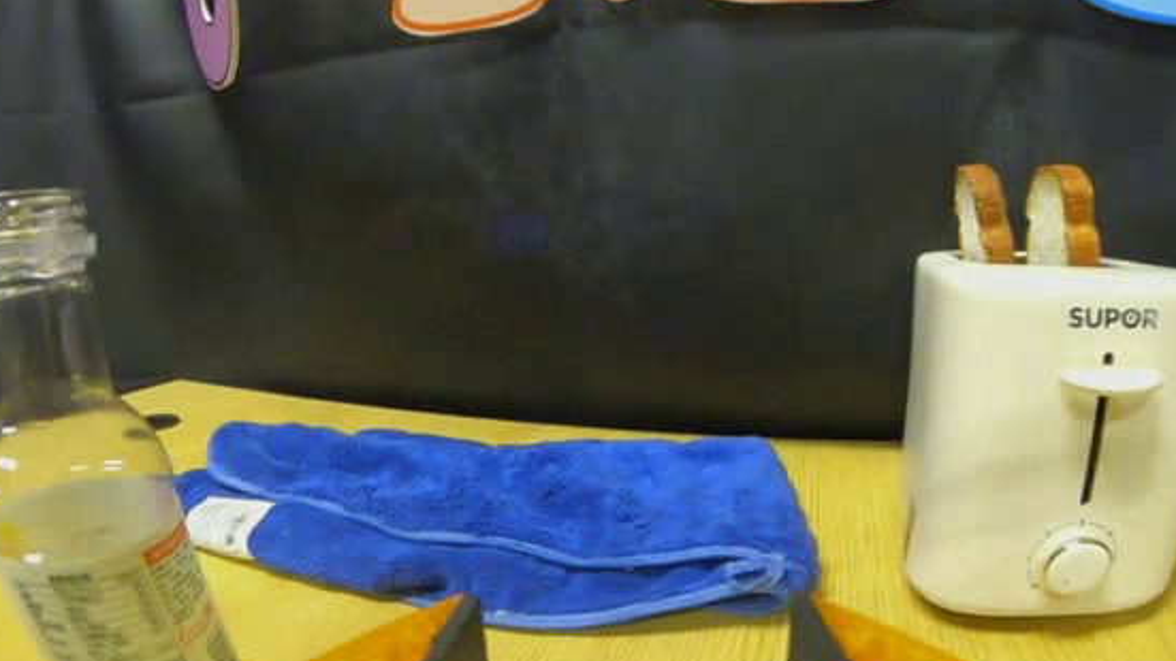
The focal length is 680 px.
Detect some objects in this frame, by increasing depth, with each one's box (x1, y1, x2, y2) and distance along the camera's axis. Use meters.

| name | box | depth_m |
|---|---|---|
| bread slice | [954, 164, 1016, 264] | 0.307 |
| bread slice | [1027, 164, 1103, 267] | 0.309 |
| blue towel | [177, 422, 817, 631] | 0.325 |

